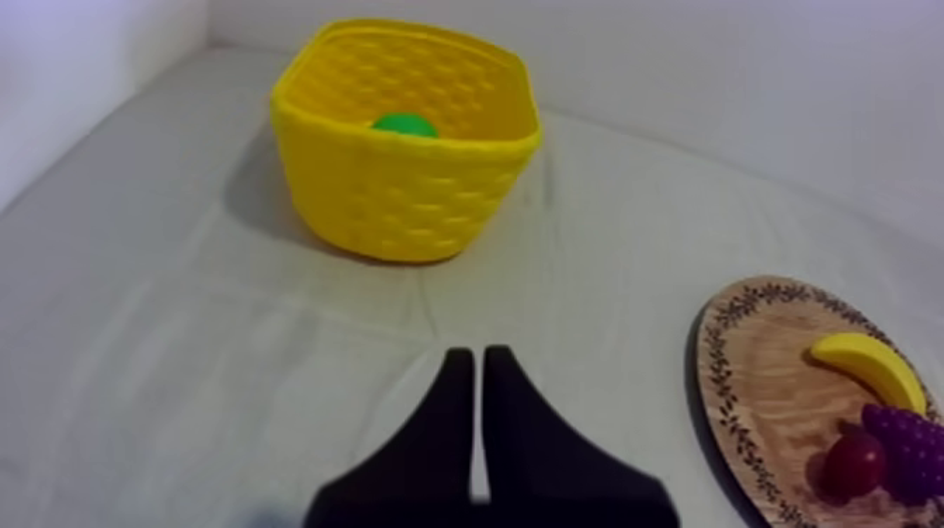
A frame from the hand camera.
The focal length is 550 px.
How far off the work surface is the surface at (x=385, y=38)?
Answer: 4.3 inches
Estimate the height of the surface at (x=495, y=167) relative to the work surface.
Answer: 4.0 inches
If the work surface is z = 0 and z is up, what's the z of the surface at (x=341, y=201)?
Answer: 2.3 inches
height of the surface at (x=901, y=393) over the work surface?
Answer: 1.1 inches
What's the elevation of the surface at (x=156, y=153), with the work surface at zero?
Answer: 0.0 inches
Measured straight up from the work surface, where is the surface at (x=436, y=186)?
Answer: 3.4 inches
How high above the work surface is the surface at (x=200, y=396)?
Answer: 0.0 inches
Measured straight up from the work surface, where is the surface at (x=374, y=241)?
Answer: 1.0 inches
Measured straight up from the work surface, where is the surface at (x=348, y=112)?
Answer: 1.3 inches
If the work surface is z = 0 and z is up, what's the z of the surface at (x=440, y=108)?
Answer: 1.7 inches
